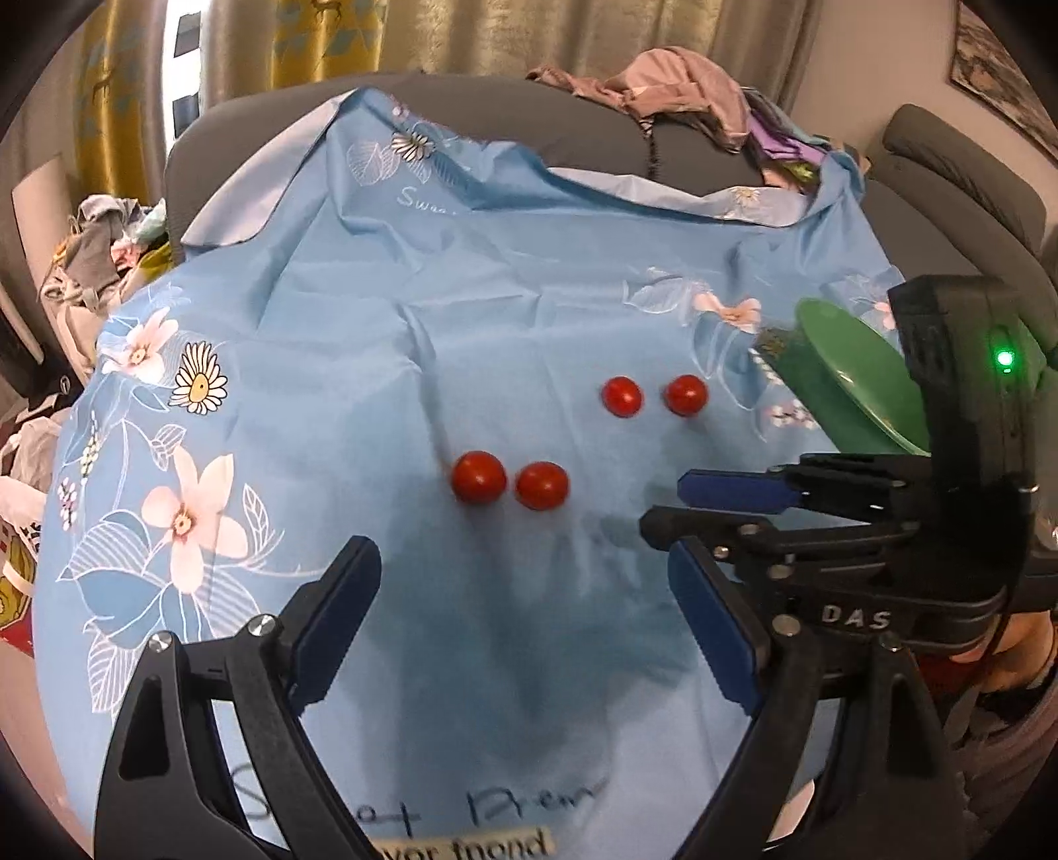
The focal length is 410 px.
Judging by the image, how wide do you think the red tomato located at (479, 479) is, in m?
0.029 meters
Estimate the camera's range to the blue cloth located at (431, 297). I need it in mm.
291 millimeters
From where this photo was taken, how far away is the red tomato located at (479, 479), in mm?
207 millimeters
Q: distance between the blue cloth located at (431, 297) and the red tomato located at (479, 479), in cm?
15.9 centimeters
